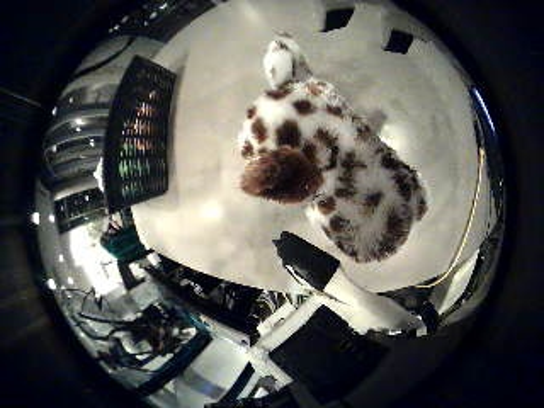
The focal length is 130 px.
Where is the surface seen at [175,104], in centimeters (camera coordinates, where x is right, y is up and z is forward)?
(-20.4, 21.0, 19.2)

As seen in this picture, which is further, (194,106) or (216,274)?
(216,274)

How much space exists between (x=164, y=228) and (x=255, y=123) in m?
0.384

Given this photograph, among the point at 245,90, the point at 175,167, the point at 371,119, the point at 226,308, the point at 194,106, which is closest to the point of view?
the point at 371,119

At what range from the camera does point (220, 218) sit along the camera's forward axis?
0.195m

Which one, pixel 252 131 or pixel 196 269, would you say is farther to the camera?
pixel 196 269

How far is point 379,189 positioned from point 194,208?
0.832 feet

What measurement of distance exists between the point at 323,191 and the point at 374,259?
50mm

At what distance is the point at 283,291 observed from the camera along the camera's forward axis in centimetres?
18.1

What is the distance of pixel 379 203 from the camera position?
0.163 ft

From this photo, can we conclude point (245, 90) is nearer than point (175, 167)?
Yes

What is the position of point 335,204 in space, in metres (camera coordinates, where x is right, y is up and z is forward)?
(0.036, -0.002, 0.065)

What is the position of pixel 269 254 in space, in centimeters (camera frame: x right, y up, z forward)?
(-0.1, -7.6, 17.5)

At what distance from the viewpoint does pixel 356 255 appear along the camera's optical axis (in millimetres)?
61

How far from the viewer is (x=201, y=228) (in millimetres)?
219

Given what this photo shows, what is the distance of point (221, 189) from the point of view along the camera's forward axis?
0.183m

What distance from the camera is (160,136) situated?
198 mm

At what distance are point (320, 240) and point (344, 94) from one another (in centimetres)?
17.4

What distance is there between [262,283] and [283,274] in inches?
1.82

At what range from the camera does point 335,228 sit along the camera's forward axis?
6.7cm

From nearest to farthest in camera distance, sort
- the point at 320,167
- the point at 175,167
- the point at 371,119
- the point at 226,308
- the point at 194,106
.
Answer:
1. the point at 320,167
2. the point at 371,119
3. the point at 194,106
4. the point at 175,167
5. the point at 226,308

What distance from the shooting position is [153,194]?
210 mm

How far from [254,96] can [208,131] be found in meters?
0.088
